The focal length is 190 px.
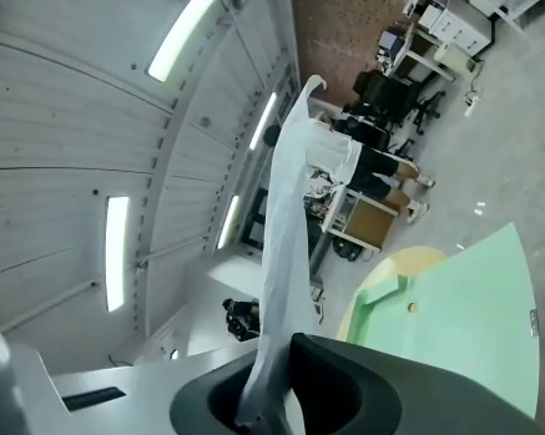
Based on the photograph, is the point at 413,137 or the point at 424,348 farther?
the point at 413,137

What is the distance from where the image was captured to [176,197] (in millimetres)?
2793

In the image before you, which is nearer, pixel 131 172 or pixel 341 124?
pixel 131 172

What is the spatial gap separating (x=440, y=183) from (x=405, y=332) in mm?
1713

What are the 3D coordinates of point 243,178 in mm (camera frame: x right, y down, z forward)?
(-702, -942, 4627)

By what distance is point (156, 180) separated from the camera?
213.6cm

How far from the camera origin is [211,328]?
145.20 inches

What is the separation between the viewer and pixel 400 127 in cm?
294.4

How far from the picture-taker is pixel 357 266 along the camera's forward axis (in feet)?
8.39

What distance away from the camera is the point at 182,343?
12.710 ft

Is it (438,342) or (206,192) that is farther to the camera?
(206,192)

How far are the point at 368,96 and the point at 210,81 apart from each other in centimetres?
220.1

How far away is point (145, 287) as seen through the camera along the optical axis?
238.2cm

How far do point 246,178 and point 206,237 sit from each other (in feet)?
5.51

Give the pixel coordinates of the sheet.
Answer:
[289,207]

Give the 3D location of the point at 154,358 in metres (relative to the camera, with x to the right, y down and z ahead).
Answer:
(-2.737, 2.978, 3.200)

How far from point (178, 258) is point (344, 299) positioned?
120.04 inches

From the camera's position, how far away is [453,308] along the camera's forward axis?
21.8 centimetres
